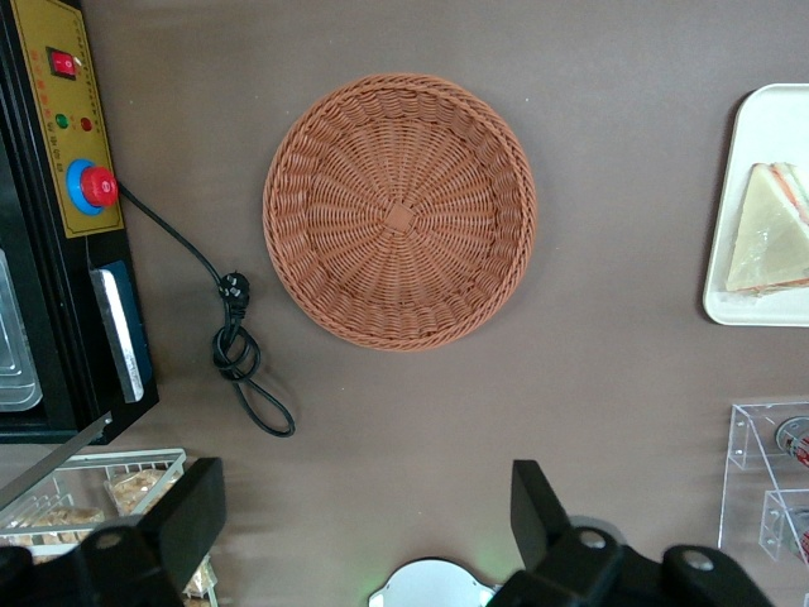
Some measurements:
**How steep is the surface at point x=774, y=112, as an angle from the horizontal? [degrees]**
2

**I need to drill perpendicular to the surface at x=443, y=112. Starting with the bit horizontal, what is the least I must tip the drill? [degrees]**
28

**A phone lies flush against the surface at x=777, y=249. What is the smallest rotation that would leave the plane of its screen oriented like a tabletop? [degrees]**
78

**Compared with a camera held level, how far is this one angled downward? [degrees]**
75

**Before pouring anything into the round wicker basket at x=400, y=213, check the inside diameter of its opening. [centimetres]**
27.3

